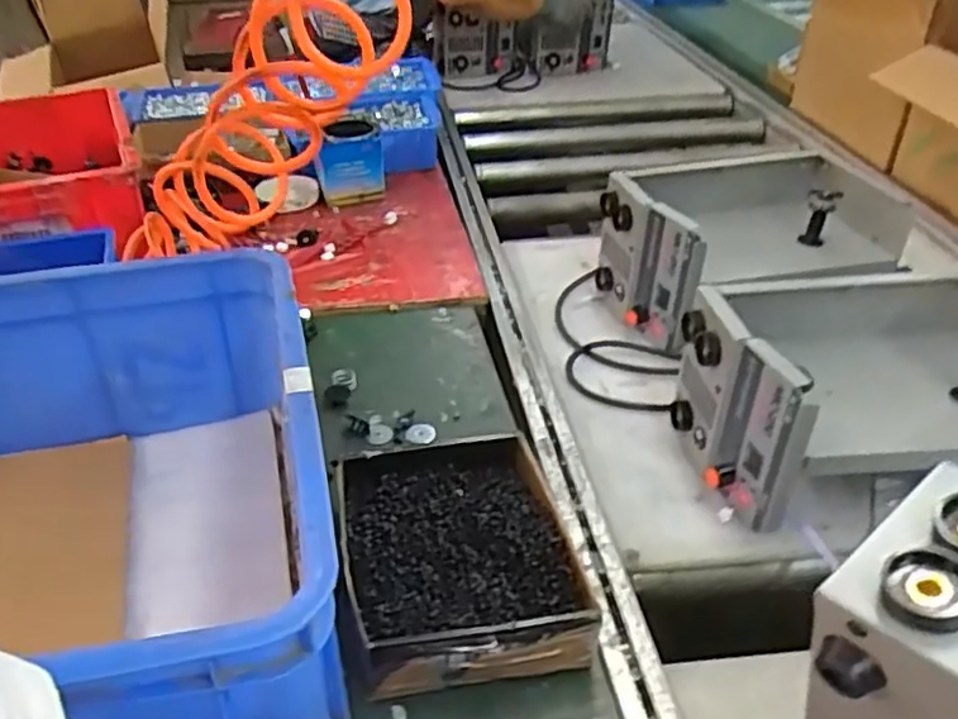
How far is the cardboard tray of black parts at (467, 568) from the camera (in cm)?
62.9
